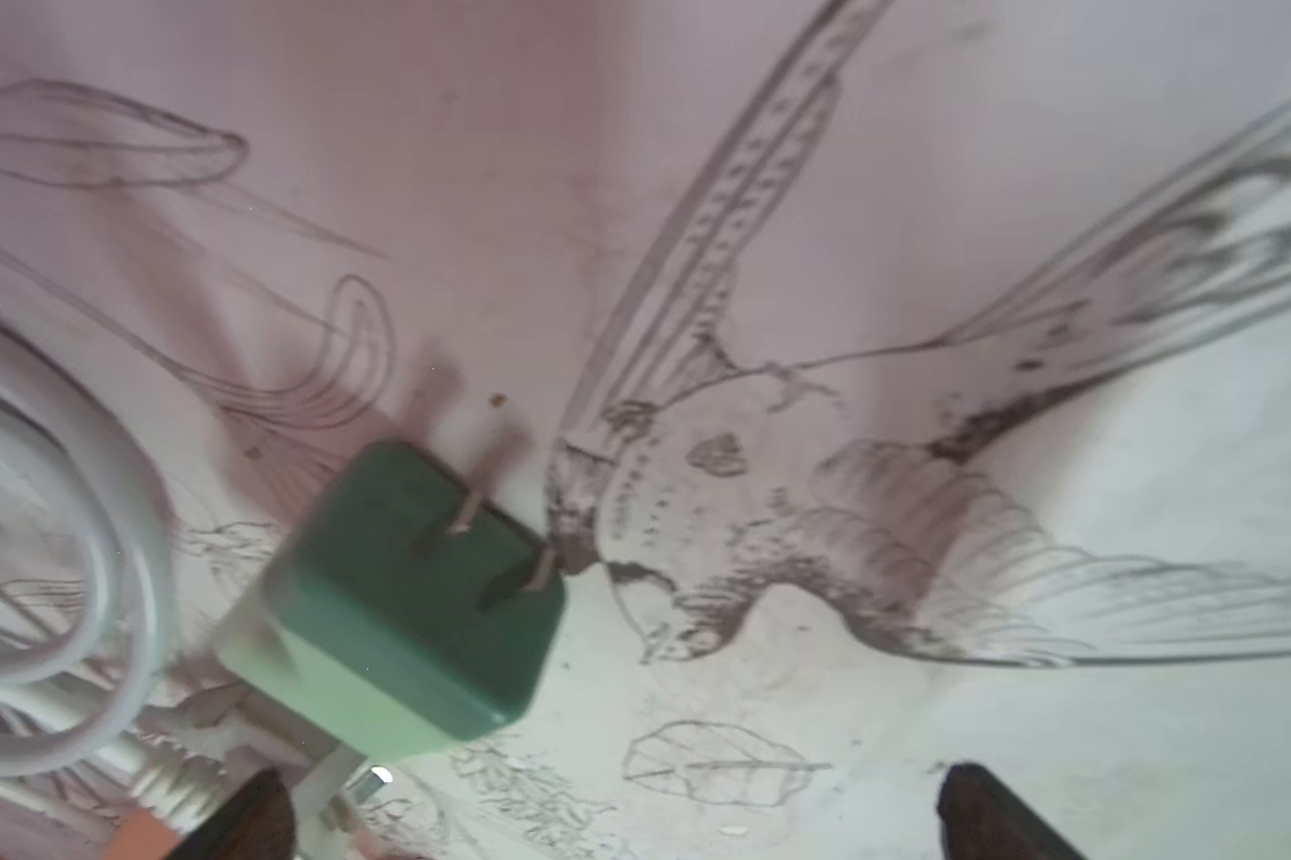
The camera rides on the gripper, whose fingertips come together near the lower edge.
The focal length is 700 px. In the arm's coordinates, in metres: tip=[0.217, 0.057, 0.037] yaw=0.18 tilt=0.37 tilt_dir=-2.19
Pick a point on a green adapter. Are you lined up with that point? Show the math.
Green adapter: pixel (399, 598)
Going straight down, the gripper lands at: (670, 602)
Gap right in the image ≈ -0.036 m
Gap up in the image ≈ 0.016 m
Image right, in the arm's axes = (cos(yaw), sin(yaw)) = (cos(0.18), sin(0.18)) = (0.984, 0.179)
Image up, in the arm's axes = (-sin(yaw), cos(yaw)) = (-0.179, 0.984)
Move = gap right × image right + gap up × image up = -0.036 × (0.984, 0.179) + 0.016 × (-0.179, 0.984) = (-0.038, 0.009) m
Goal = tip + move = (0.217, 0.057) + (-0.038, 0.009) = (0.179, 0.066) m
Length of the move = √((-0.038)² + 0.009²) = 0.039 m
Lined up (within 0.02 m)? 0.039 ≥ 0.02, so no
